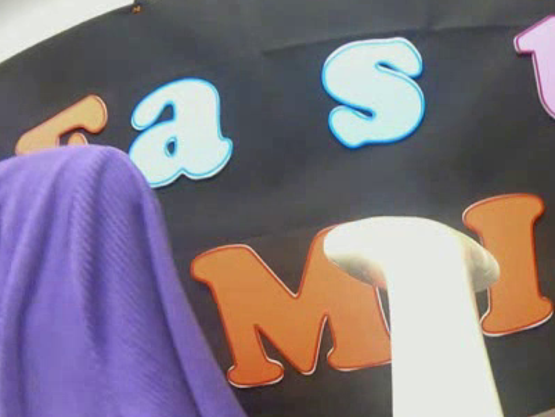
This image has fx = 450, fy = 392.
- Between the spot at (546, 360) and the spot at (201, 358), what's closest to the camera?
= spot at (201, 358)
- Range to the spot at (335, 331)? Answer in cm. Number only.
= 86
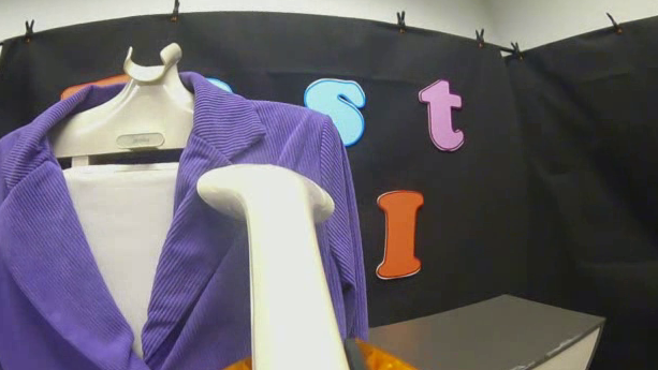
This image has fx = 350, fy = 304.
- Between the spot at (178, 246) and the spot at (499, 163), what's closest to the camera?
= spot at (178, 246)
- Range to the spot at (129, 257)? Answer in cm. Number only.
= 29
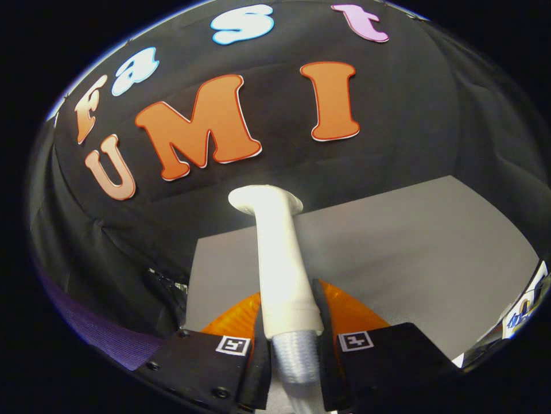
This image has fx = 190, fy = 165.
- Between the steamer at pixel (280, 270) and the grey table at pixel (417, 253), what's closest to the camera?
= steamer
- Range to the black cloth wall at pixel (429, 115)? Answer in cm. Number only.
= 47
